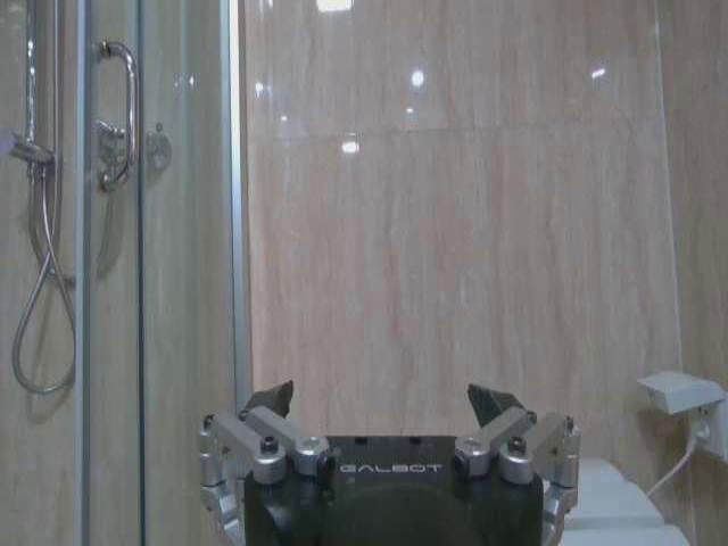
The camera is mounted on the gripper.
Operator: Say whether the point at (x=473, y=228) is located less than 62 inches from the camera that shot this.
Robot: Yes
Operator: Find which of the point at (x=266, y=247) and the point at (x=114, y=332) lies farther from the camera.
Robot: The point at (x=266, y=247)
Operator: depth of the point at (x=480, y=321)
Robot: 35.6 inches
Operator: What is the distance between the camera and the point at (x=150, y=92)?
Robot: 22.2 inches
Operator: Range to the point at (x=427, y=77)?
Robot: 37.5 inches
